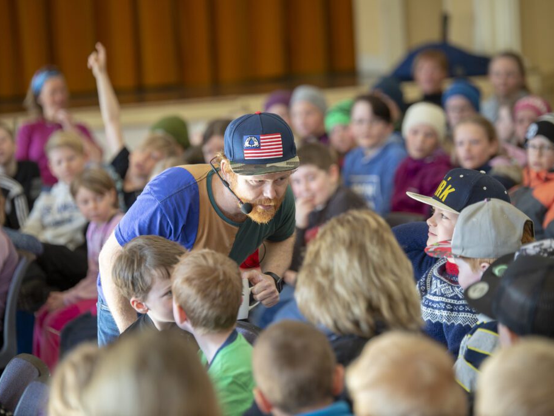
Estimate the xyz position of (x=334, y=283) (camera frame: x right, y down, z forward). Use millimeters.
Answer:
(143, 188, 3783)

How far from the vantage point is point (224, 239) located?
16.8 ft

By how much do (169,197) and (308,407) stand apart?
1834mm

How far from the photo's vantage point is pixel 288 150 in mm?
4754

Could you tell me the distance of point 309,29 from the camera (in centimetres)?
1934

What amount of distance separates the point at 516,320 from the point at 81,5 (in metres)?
15.4

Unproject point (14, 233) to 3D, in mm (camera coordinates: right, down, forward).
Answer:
(-1292, 124, 7478)

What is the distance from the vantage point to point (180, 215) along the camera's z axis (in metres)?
4.89

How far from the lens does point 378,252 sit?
12.5ft

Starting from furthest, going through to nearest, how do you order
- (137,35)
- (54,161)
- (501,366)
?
1. (137,35)
2. (54,161)
3. (501,366)

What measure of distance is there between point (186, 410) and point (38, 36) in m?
15.9

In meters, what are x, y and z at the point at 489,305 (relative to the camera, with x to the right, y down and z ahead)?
(0.52, 0.24, 3.75)

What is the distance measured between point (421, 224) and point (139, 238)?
4.02 ft

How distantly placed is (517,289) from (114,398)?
3.82ft

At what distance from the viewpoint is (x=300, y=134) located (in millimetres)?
11211

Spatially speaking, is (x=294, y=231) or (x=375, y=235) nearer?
(x=375, y=235)

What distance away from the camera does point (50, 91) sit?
11.2 meters

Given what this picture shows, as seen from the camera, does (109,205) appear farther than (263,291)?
Yes

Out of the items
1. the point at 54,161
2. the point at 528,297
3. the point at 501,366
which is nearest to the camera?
the point at 501,366

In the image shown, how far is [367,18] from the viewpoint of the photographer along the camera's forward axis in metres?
17.9

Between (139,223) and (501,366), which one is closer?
(501,366)

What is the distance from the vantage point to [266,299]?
502 centimetres

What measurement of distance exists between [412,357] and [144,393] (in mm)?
501
